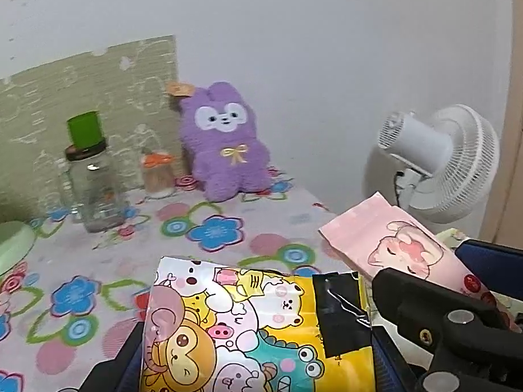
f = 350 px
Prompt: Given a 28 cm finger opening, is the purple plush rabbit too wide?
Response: no

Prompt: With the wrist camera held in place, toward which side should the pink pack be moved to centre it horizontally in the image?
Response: left

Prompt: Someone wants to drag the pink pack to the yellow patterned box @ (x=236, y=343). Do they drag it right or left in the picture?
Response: left

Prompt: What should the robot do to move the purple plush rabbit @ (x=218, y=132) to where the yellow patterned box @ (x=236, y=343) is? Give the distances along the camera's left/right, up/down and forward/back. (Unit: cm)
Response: right 6.1 cm / down 20.7 cm / back 46.7 cm

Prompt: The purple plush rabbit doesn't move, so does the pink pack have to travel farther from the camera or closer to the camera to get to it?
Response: farther

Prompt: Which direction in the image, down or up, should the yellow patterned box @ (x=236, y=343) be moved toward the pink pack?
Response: up

